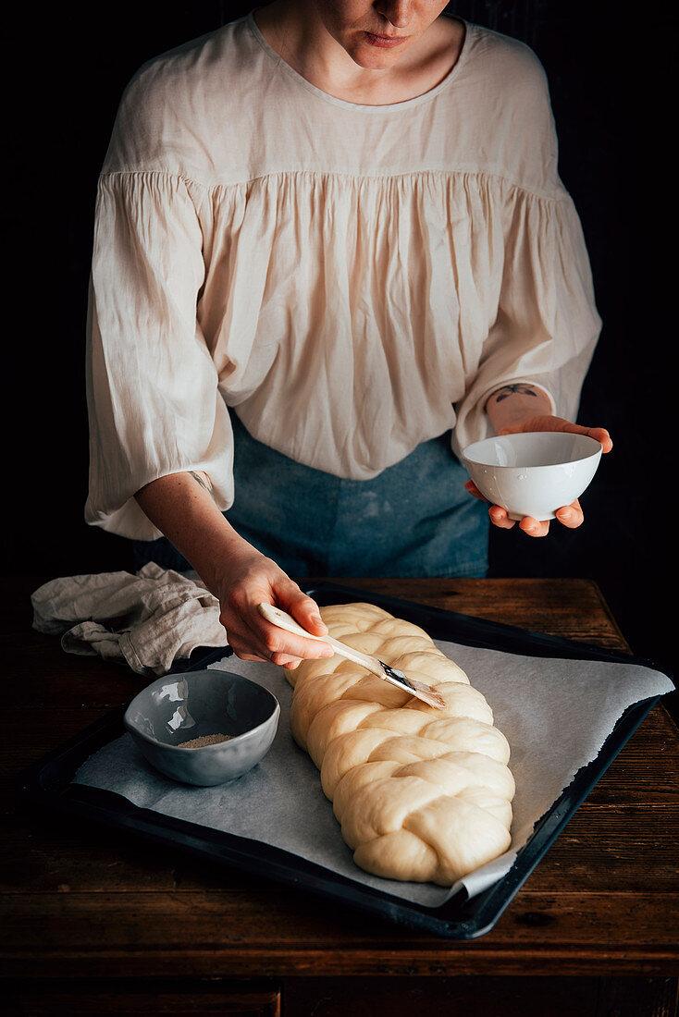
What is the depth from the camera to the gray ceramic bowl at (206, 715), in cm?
101.2
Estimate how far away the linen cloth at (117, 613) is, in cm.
129.0
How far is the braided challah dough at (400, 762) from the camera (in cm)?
90.7
